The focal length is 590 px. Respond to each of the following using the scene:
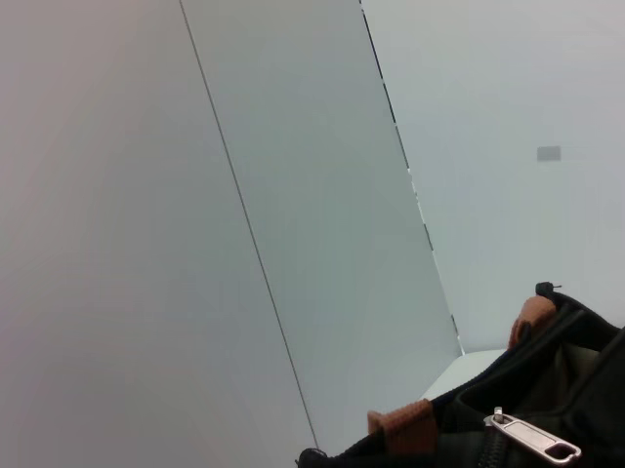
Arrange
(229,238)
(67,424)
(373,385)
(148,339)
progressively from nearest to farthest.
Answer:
(67,424) < (148,339) < (229,238) < (373,385)

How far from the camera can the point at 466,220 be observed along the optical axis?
0.913 metres

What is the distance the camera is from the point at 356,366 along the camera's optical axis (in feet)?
2.406

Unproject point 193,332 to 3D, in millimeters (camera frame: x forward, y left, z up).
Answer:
(534, 100, -87)

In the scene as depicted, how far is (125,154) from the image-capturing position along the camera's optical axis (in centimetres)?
50.8

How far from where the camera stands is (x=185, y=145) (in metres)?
0.566

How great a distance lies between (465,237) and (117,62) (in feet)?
1.942

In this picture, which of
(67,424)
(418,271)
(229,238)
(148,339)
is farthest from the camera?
(418,271)

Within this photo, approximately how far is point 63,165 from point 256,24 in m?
0.326

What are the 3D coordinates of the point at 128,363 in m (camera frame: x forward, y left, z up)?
(0.475, 0.141, -0.101)

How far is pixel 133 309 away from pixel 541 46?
63.6 cm

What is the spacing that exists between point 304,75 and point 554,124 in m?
0.351

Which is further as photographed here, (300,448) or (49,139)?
(300,448)

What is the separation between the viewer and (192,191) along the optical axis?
1.849 feet

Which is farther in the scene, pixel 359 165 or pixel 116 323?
pixel 359 165

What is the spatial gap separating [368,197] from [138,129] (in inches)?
15.22

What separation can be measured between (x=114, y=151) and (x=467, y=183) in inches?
22.29

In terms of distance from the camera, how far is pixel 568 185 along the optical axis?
2.724ft

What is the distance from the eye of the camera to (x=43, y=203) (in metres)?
0.441

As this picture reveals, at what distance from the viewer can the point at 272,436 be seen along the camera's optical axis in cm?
59.2

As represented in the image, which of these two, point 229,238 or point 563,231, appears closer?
point 229,238

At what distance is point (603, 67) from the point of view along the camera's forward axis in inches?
30.47

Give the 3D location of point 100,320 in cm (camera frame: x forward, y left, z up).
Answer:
(46.1, 15.9, -6.5)
